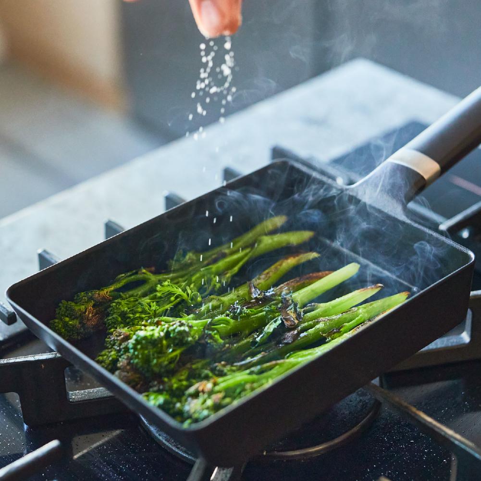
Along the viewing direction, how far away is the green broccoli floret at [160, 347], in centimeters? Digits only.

45.6

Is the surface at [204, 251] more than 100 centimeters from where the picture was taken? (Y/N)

N

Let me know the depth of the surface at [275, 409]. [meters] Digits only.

0.425

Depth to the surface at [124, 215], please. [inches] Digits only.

26.5

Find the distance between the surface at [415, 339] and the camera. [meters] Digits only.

0.478

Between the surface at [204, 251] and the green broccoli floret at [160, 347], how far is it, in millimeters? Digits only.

116

